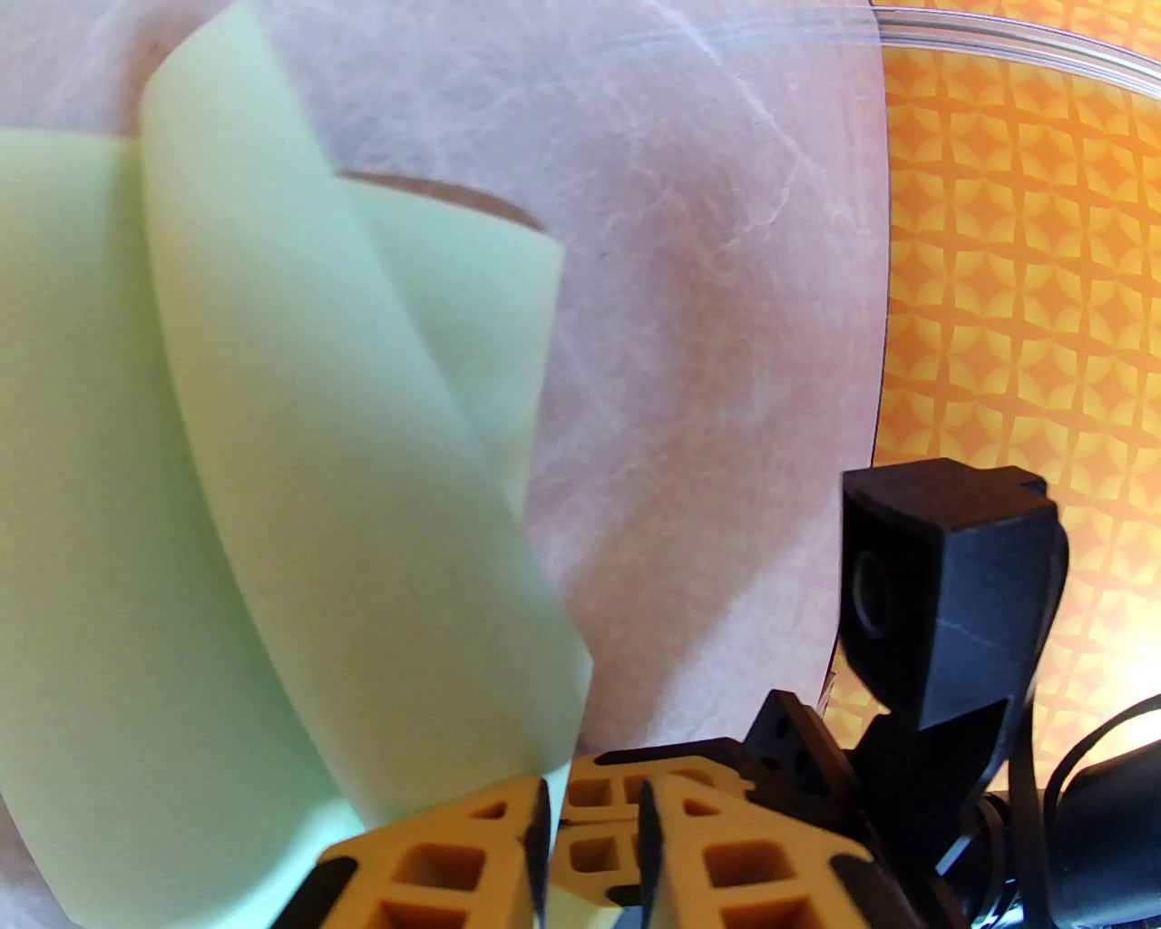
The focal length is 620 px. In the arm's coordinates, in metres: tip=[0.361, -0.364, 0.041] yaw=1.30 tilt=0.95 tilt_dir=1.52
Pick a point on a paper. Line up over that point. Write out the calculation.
Paper: pixel (167, 788)
Going straight down, the gripper lands at: (426, 707)
Offset right in the picture ≈ -0.051 m
Offset up in the picture ≈ 0.010 m, ignoring height (the point only appears below the landing spot because of the viewpoint)
Picture right, in the arm's axes = (cos(yaw), sin(yaw)) = (cos(1.30), sin(1.30)) = (0.267, 0.964)
Picture up, in the arm's axes = (-sin(yaw), cos(yaw)) = (-0.964, 0.267)
Move = offset right · picture right + offset up · picture up = -0.051 · (0.267, 0.964) + 0.010 · (-0.964, 0.267) = (-0.023, -0.046) m
Goal = tip + move = (0.361, -0.364) + (-0.023, -0.046) = (0.338, -0.410) m
Distance to move = √((-0.023)² + (-0.046)²) = 0.051 m
Lined up to begin with (within 0.02 m)? 0.051 ≥ 0.02, so no
